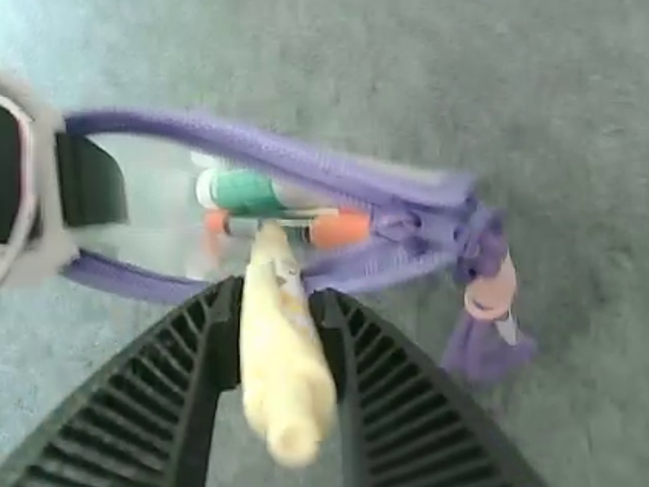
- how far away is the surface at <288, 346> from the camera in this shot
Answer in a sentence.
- The surface at <288, 346> sits 0.116 meters from the camera.
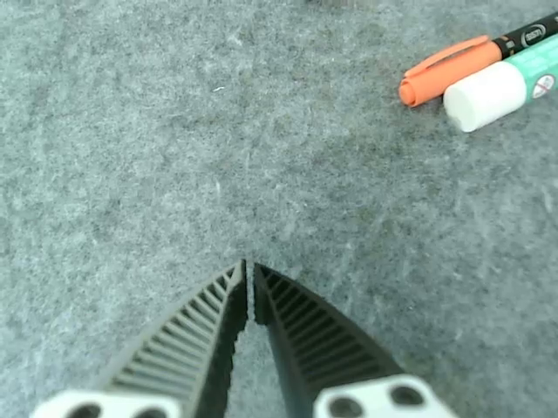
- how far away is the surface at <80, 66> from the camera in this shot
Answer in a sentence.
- The surface at <80, 66> sits 0.181 meters from the camera.
